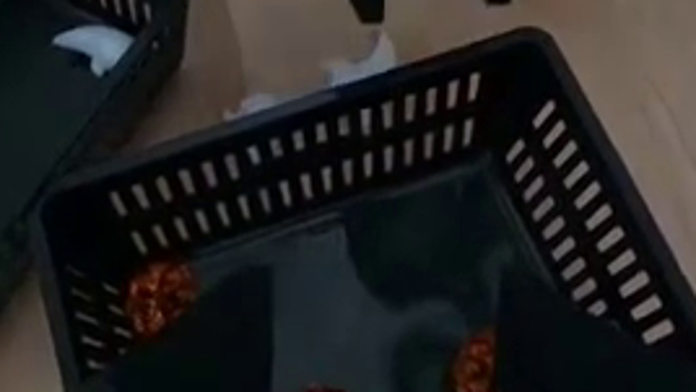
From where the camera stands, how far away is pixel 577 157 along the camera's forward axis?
23.9cm

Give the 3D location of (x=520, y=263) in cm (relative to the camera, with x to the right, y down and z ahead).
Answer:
(5.4, 2.1, 27.1)

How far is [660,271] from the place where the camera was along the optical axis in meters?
0.220

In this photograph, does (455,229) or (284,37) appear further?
(284,37)

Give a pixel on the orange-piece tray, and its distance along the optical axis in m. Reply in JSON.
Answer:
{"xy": [577, 201], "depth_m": 0.247}

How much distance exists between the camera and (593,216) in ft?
0.797

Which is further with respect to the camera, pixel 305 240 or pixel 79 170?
pixel 305 240

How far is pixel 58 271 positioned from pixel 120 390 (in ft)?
0.510

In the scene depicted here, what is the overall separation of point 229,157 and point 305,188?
34mm

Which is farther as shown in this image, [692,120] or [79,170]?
[692,120]

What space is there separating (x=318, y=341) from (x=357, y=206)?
0.046 meters

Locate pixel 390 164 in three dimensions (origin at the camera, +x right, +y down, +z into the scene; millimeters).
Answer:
(13, -10, 272)

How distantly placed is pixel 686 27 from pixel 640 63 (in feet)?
0.080

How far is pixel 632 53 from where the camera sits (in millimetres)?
303

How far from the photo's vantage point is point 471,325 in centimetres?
26.4

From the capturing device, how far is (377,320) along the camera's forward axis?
26.3cm

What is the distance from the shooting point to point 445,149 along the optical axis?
27.5 cm

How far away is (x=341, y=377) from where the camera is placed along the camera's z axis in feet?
0.842
